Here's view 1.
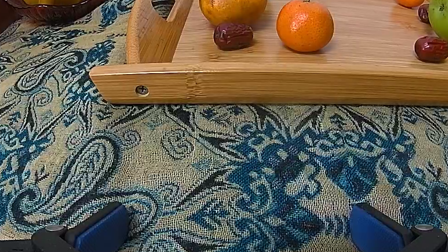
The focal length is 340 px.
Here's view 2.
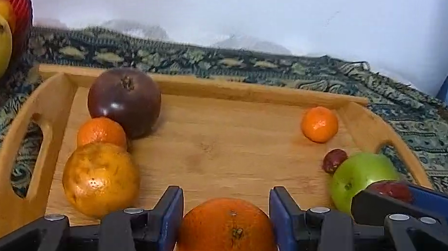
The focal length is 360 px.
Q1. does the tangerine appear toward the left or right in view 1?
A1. Right.

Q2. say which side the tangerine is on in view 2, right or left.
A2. Right.

